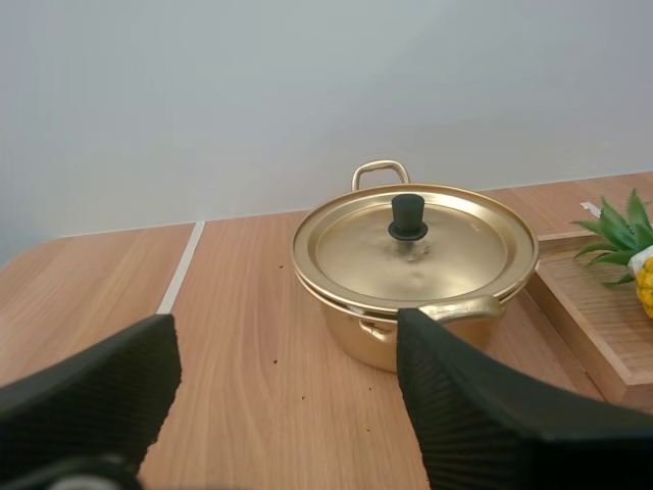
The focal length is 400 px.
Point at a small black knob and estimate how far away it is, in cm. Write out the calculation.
Position in the image: (406, 229)
Opposite edges: (408, 194), (408, 240)
Span in the image = 240 - 194 = 46 px
True span ~ 3.2 cm
Distance = focal length * true span / span in the image = 400 * 3.2 / 46 = 27.8 cm
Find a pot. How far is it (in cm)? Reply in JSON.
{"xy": [443, 250], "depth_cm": 26.7}
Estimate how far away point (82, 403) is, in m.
0.077
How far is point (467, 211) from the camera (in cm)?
31.6
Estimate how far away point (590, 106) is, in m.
0.446
